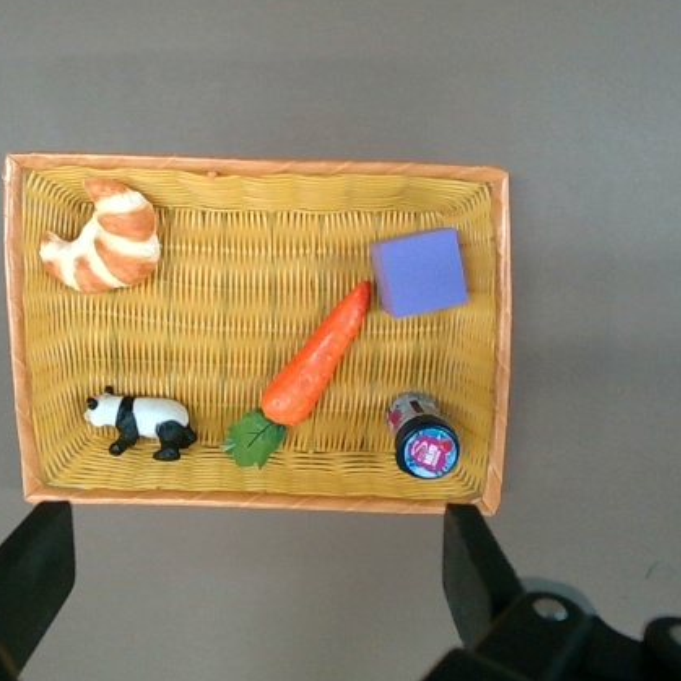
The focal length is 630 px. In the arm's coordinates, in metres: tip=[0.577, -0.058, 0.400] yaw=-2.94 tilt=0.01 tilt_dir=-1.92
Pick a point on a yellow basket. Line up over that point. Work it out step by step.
Yellow basket: pixel (265, 239)
Where the gripper would land: (284, 337)
Error right in the image ≈ -0.016 m
Error up in the image ≈ 0.086 m
Image right, in the arm's axes = (cos(yaw), sin(yaw)) = (cos(-2.94), sin(-2.94)) = (-0.980, -0.200)
Image up, in the arm's axes = (-sin(yaw), cos(yaw)) = (0.200, -0.980)
Move = error right × image right + error up × image up = -0.016 × (-0.980, -0.200) + 0.086 × (0.200, -0.980) = (0.033, -0.081) m
New position = tip + move = (0.577, -0.058) + (0.033, -0.081) = (0.610, -0.139) m
Distance to move = √(0.033² + (-0.081)²) = 0.087 m
Lined up before the move (within 0.02 m)? 0.087 ≥ 0.02, so no
